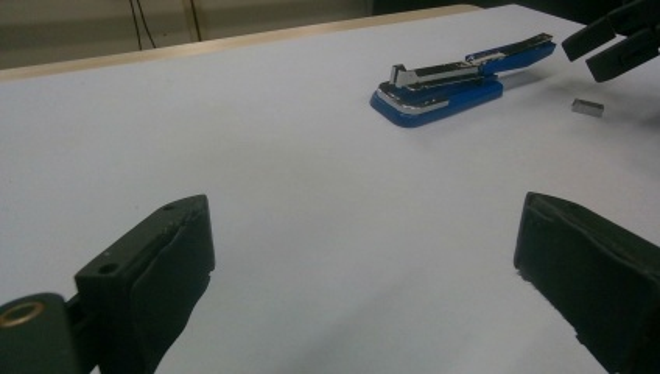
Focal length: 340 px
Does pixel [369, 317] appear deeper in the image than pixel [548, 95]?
No

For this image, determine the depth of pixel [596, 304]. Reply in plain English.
0.069 metres from the camera.

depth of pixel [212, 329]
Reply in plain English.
Somewhere near 0.153 metres.

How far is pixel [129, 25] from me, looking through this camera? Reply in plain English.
Maybe 1.197 metres.

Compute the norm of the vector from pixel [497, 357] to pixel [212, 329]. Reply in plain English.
Roughly 0.128 metres.

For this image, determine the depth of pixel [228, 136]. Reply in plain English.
Maybe 0.266 metres.

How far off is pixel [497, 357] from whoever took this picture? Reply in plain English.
Maybe 0.149 metres.

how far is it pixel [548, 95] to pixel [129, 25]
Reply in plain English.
My estimate is 1.359 metres.

